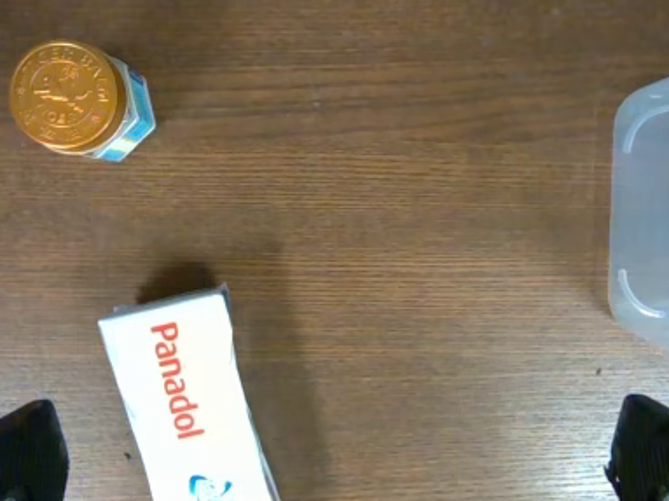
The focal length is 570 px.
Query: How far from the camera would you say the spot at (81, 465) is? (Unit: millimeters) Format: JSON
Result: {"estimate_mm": 265}
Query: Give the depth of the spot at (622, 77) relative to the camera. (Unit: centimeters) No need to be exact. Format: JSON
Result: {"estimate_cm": 26}
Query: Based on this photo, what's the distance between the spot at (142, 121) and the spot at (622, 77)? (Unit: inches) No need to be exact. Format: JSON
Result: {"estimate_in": 8}
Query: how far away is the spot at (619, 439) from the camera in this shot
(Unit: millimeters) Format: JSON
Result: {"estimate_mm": 96}
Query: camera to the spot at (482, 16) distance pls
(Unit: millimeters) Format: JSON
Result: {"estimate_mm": 252}
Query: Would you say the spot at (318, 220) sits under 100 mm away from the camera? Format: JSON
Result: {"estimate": false}
